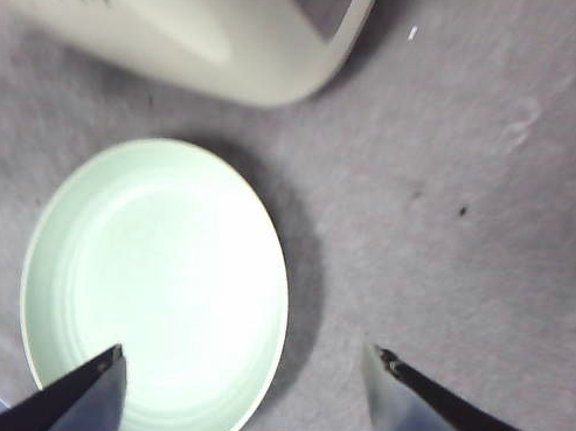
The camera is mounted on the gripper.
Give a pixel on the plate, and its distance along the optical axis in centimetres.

(158, 293), 35 centimetres

